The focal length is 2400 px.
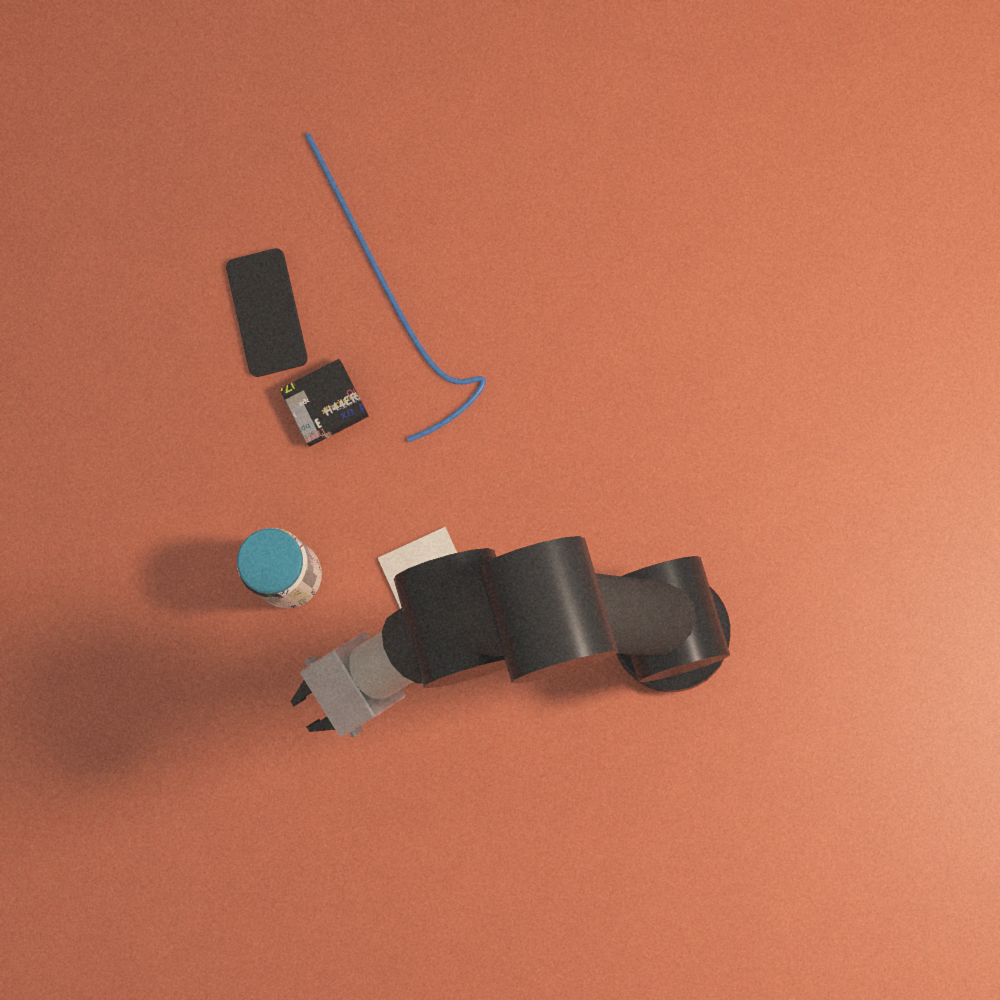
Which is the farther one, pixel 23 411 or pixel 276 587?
pixel 23 411

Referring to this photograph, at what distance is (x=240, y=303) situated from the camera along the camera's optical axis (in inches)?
109.01

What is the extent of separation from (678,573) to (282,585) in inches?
16.98

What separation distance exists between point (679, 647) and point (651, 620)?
0.143m

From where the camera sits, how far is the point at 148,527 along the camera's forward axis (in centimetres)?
274.5

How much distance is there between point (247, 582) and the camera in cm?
259.3

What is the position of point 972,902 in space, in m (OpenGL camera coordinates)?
(0.513, -0.437, -2.605)

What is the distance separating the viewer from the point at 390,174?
2.787 meters

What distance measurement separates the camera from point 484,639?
2199 mm

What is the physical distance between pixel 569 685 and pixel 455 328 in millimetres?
430

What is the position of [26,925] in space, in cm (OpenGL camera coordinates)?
(-52.9, -47.6, -268.5)

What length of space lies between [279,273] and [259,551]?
0.361 m

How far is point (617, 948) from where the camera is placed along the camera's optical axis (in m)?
2.629

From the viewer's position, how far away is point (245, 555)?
8.523 feet

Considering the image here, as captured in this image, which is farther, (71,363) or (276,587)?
(71,363)

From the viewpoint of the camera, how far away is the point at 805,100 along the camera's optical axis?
2.760m
